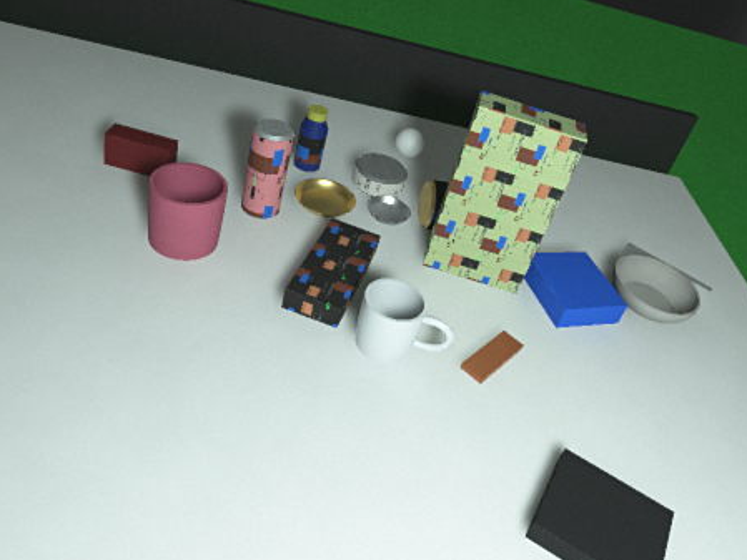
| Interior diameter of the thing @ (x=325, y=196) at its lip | 8.9 cm |
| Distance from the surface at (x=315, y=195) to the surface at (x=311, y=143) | 8.3 cm |
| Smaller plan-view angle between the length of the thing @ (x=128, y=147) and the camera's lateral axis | 8° |
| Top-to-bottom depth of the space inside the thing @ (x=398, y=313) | 6.9 cm |
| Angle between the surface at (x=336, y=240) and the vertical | 90° |
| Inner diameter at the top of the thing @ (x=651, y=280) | 12.8 cm |
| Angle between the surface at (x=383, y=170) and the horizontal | 1° |
